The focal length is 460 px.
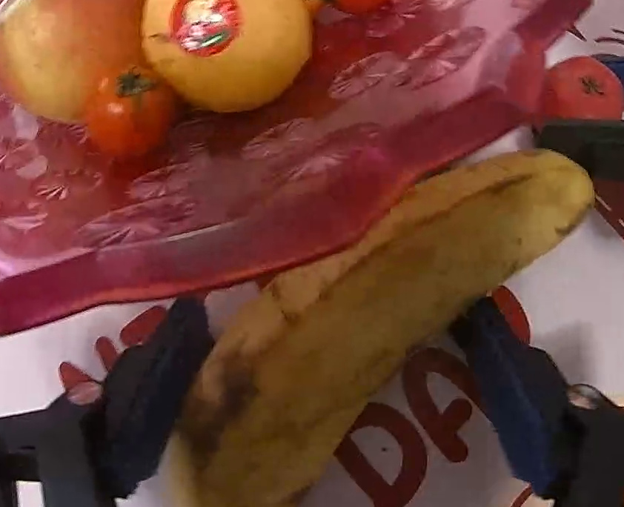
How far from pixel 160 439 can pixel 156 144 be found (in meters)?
0.084

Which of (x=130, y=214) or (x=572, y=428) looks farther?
(x=130, y=214)

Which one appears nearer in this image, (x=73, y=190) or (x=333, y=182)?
(x=333, y=182)

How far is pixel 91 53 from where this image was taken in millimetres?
119

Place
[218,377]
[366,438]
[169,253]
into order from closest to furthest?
1. [169,253]
2. [218,377]
3. [366,438]

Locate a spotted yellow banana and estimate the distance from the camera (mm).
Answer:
(355, 324), 94 mm

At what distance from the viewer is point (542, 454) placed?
64 mm

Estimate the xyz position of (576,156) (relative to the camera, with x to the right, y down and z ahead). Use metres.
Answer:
(0.080, -0.027, 0.119)

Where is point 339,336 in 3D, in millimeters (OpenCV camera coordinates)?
(6, 17, 93)

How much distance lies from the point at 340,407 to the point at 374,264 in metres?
0.032

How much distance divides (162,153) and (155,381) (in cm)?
7.5

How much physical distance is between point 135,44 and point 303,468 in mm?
129

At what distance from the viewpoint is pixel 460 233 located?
0.098 meters

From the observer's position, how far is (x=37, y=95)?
0.119m

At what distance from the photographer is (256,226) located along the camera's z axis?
62 mm

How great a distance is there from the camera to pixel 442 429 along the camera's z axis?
0.373 feet

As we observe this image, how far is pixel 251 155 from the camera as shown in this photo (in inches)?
4.62

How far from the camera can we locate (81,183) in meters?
0.124
